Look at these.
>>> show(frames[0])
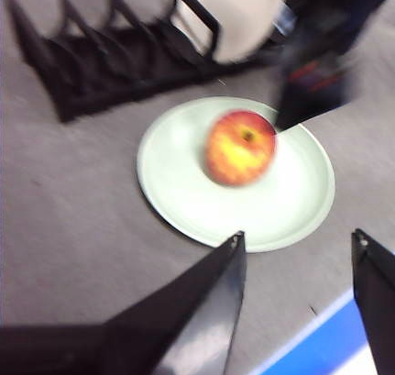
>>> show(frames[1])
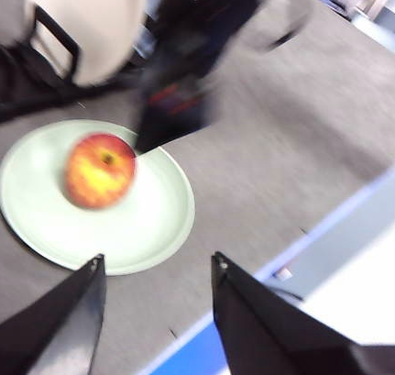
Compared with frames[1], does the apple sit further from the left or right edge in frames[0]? Left.
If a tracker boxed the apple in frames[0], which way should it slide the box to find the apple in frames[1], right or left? Left.
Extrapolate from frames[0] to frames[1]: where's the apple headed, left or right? Left.
